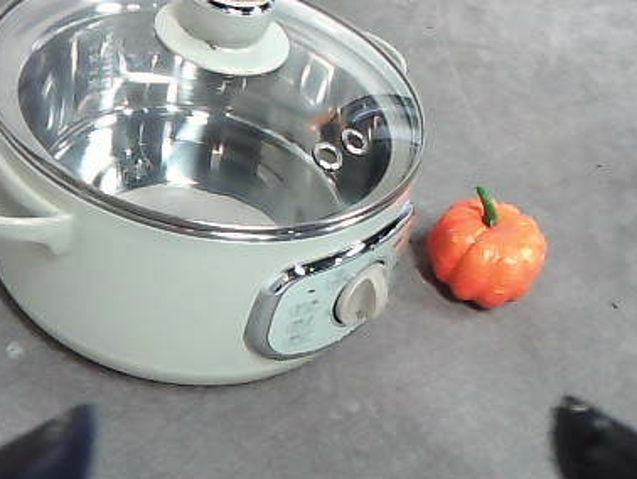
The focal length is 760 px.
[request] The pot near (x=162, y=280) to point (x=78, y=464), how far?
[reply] 9.7 in
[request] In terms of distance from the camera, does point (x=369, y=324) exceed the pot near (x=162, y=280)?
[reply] yes
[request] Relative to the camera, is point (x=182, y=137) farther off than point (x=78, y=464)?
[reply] yes
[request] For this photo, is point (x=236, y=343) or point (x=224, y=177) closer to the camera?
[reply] point (x=236, y=343)
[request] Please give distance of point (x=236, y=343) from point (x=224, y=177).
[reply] 7.0 in
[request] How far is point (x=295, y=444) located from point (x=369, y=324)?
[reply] 4.3 in
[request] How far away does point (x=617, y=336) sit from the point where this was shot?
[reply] 22.0 in
